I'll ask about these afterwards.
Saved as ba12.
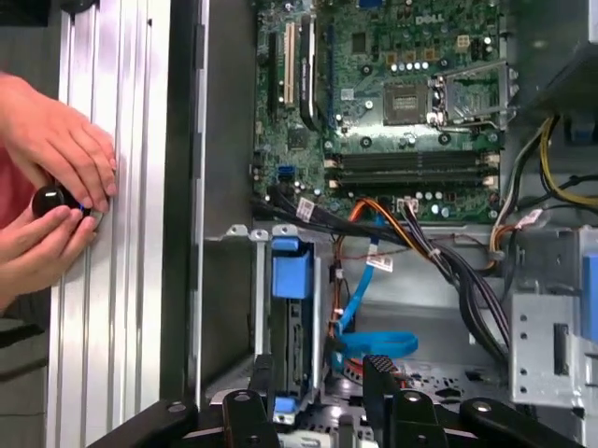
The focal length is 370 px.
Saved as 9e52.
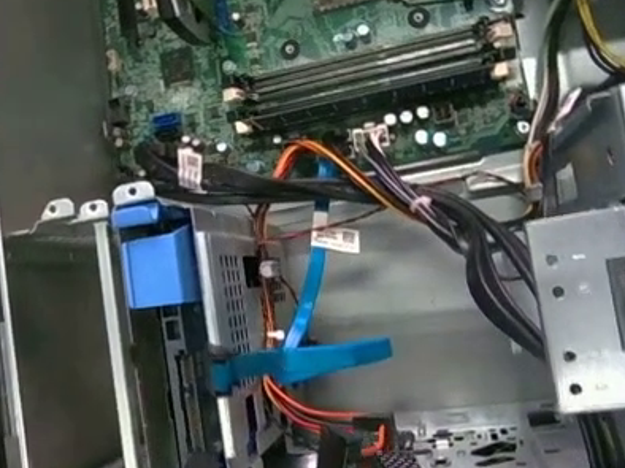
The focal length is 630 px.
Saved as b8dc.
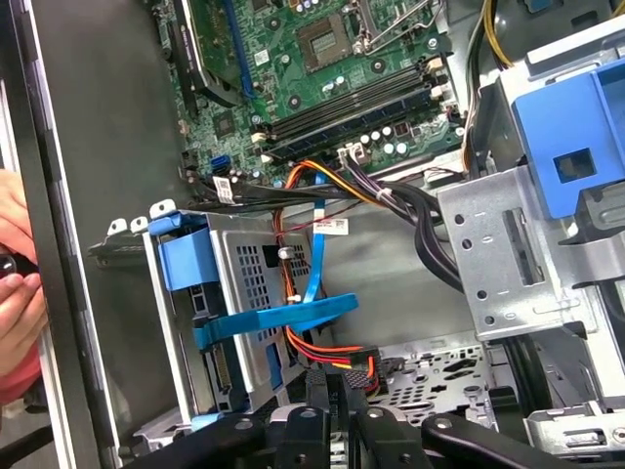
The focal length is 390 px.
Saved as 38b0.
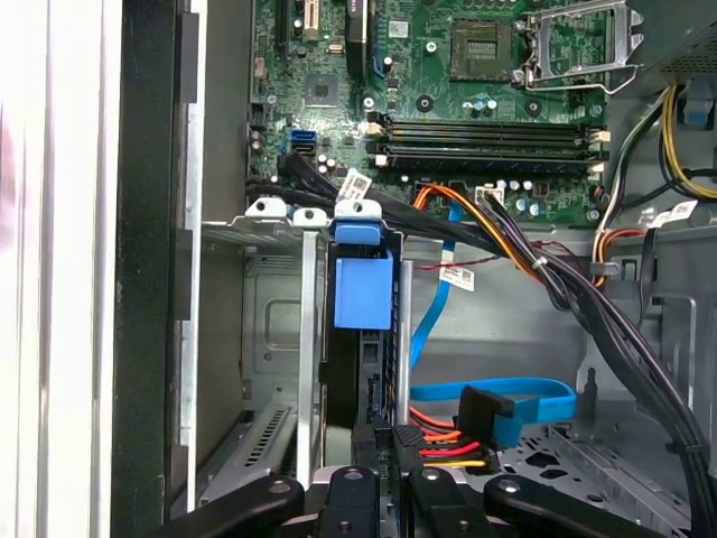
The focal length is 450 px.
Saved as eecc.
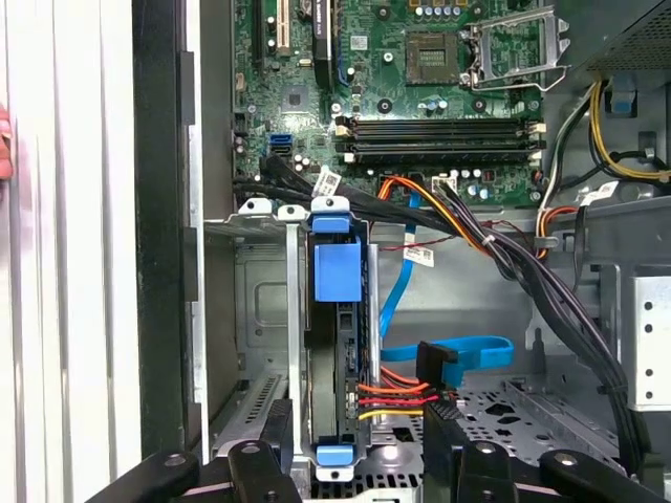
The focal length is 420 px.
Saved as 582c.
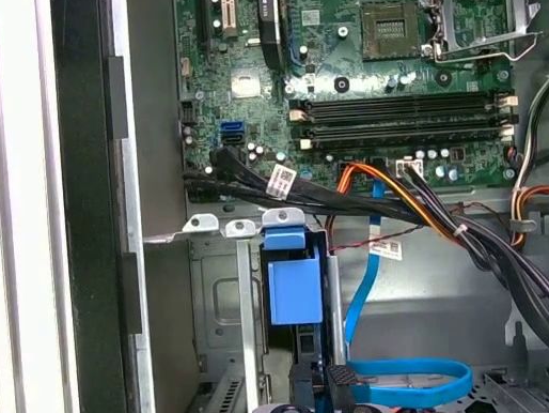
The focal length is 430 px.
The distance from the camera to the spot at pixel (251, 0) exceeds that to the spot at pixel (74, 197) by 0.154 meters.
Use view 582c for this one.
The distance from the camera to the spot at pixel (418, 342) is 0.323 meters.
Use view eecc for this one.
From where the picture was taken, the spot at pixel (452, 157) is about 0.313 meters away.
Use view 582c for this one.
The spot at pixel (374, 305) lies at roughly 0.326 meters from the camera.
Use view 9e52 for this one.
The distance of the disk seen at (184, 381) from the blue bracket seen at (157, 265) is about 0.045 meters.
